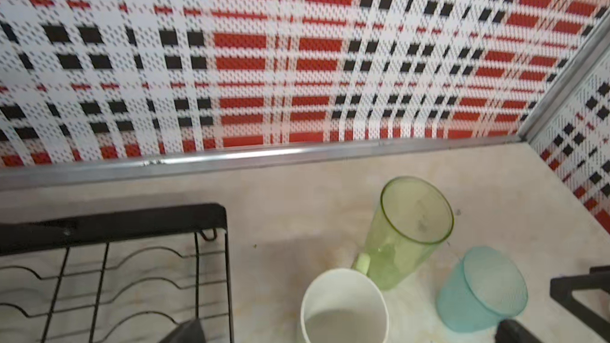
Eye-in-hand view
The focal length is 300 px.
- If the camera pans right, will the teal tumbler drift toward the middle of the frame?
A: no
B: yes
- B
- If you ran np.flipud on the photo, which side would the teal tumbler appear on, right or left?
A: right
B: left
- A
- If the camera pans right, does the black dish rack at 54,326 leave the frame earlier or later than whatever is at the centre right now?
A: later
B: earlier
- B
